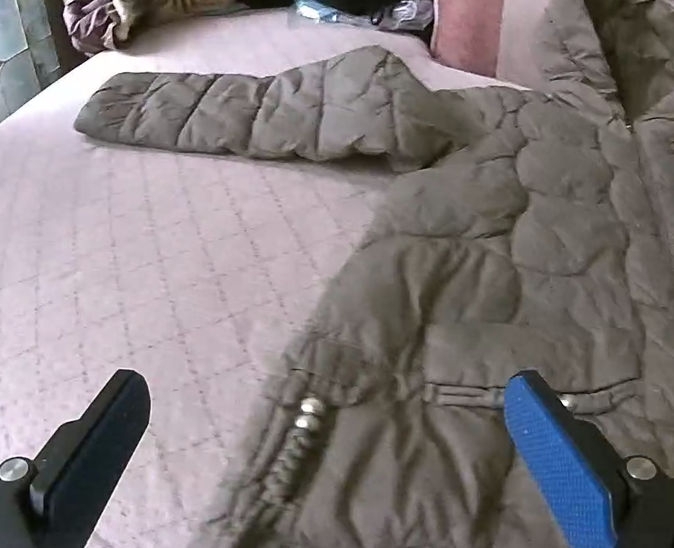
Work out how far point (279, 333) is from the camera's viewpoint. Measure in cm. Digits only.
27.5

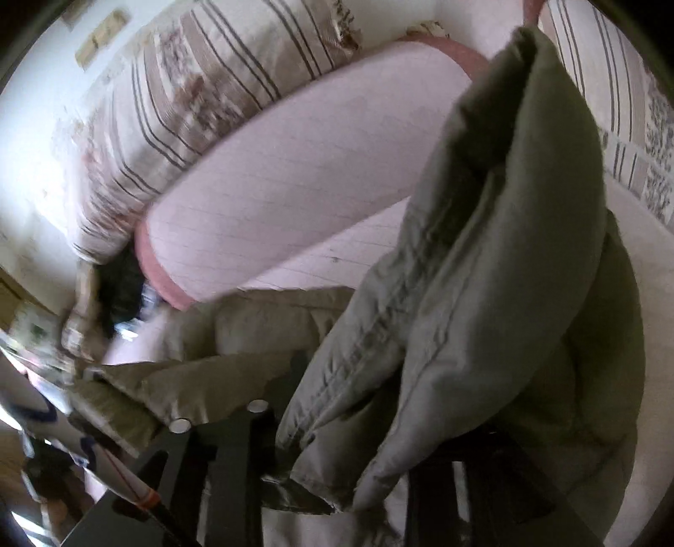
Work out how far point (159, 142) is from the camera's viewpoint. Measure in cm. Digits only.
29.7

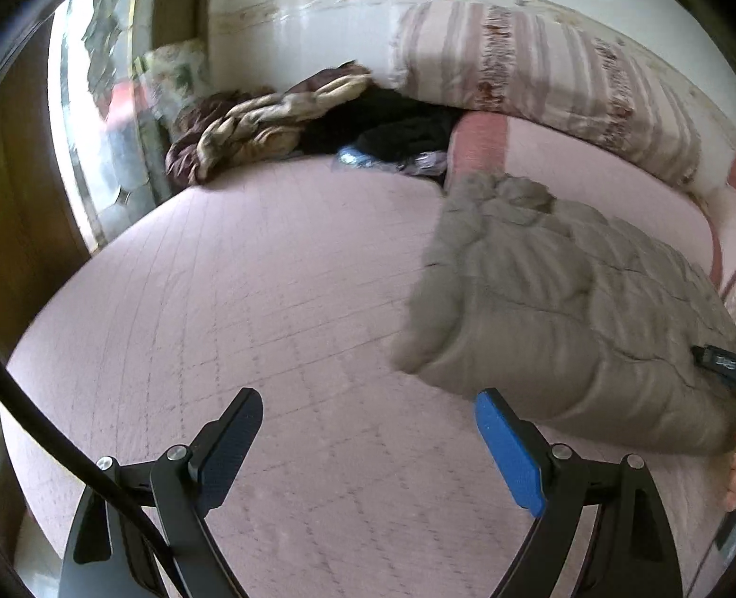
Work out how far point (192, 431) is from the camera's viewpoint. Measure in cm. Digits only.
16.8

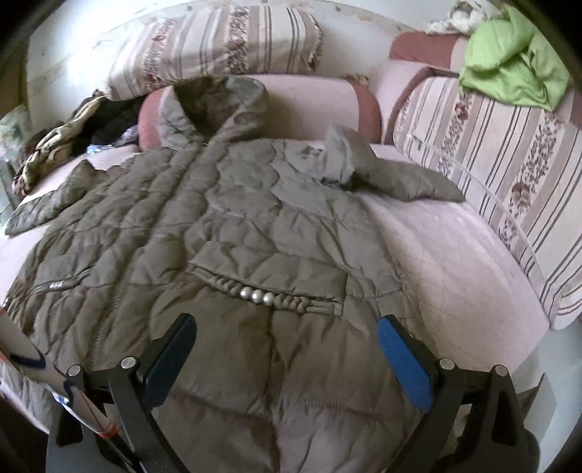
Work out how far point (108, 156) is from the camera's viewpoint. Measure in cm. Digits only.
50.8

